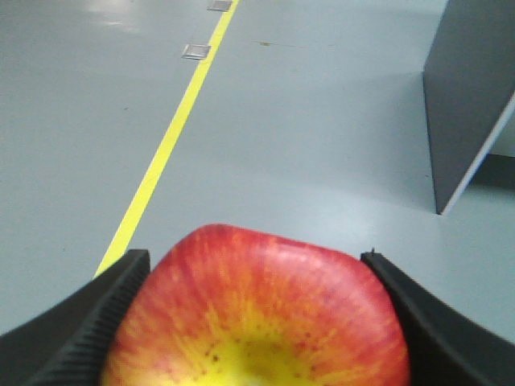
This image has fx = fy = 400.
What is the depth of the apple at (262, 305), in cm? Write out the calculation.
Actual size ≈ 6.4 cm
Edge pixels: (131, 305), (391, 305)
Apparent size = 391 − 131 = 260 px
Depth = focal length × actual size / apparent size = 400 × 6.4 / 260 = 9.8 cm
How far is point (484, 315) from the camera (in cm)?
110.6
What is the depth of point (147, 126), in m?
1.632
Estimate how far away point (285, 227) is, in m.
1.307
